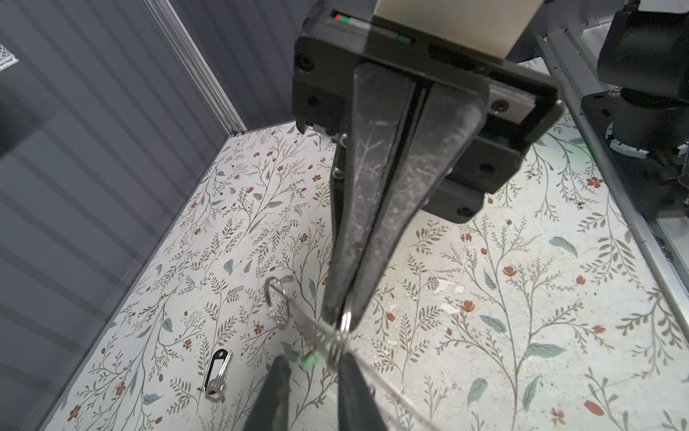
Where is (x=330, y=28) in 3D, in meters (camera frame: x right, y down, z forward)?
(-0.006, -0.065, 0.111)

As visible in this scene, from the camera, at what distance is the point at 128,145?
0.575 meters

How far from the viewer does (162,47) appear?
0.656 m

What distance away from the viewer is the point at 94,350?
18.73 inches

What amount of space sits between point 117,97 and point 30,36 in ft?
0.482

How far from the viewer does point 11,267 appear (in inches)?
16.03

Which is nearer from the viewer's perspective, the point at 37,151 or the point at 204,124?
the point at 37,151

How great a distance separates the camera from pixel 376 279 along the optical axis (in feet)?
0.318

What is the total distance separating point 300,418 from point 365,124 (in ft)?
1.028

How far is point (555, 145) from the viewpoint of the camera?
0.431m

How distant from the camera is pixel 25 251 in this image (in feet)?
1.386

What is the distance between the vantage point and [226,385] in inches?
14.43

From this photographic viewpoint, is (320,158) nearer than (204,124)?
Yes

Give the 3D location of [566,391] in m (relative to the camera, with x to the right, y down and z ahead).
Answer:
(0.174, 0.130, 0.276)

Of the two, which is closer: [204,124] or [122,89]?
[122,89]

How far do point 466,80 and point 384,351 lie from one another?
0.286 m

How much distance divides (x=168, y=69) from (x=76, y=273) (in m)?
0.456
